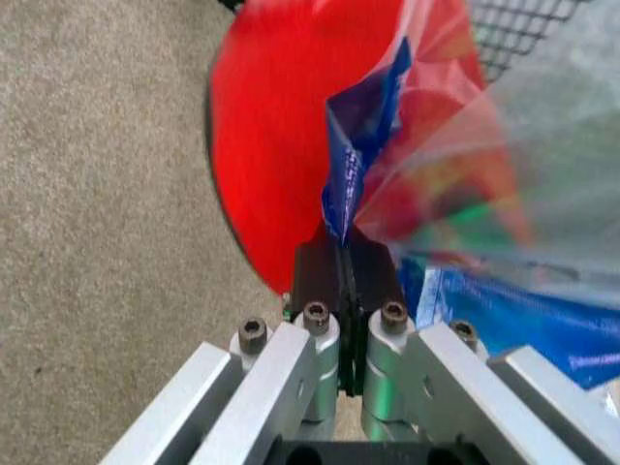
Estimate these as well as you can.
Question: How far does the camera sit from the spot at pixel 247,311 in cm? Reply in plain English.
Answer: In this image, the depth of the spot at pixel 247,311 is roughly 37.7 centimetres.

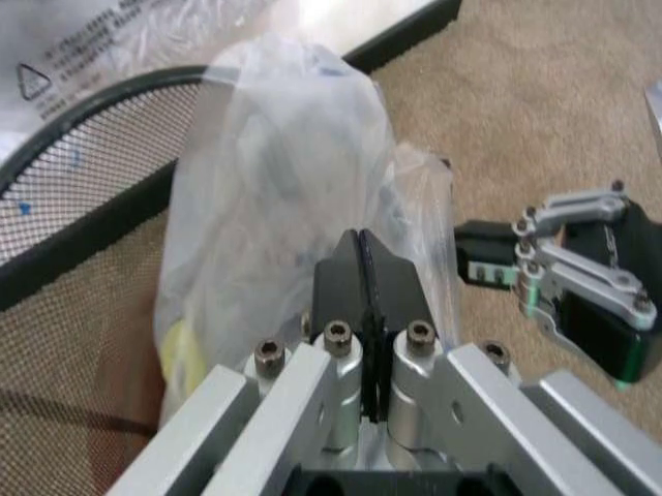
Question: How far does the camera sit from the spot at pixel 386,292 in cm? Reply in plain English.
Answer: In this image, the depth of the spot at pixel 386,292 is roughly 10.8 centimetres.

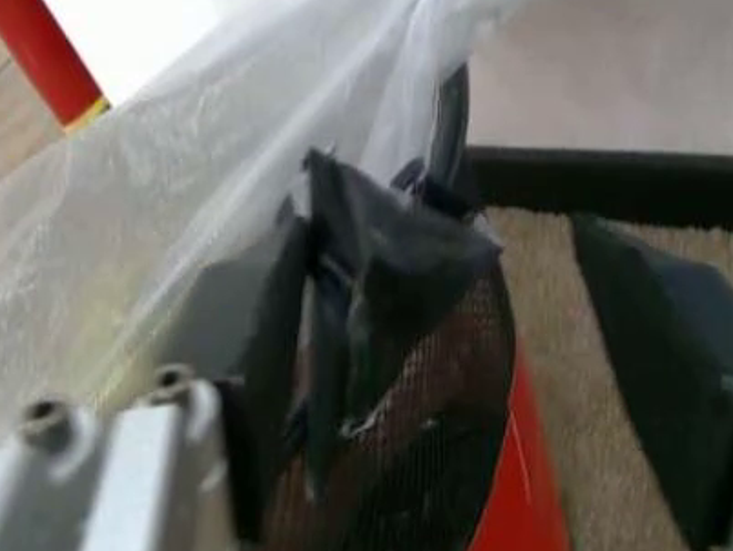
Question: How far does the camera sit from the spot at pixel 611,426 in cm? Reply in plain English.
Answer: In this image, the depth of the spot at pixel 611,426 is roughly 39.7 centimetres.

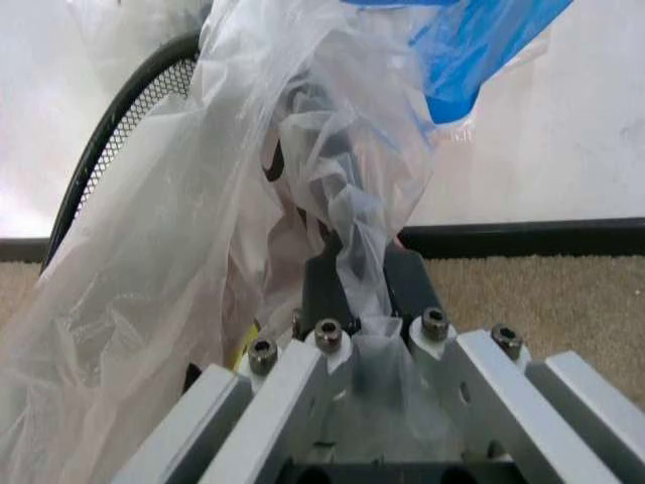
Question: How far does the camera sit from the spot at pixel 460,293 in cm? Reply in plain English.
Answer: In this image, the depth of the spot at pixel 460,293 is roughly 45.6 centimetres.

